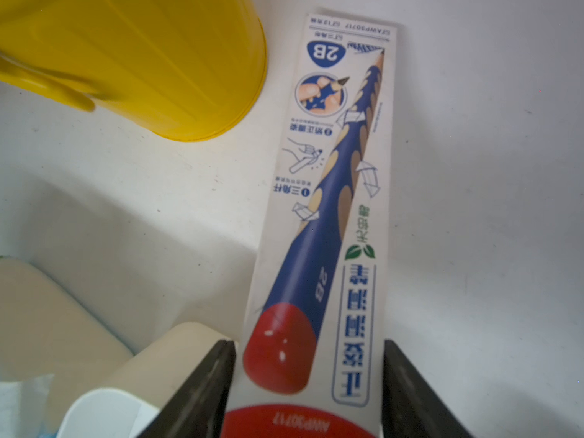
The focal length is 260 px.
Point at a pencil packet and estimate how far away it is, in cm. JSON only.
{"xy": [306, 383], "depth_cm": 7.4}
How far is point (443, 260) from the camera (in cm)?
14.2
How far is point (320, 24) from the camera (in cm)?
12.4
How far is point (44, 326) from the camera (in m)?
0.123
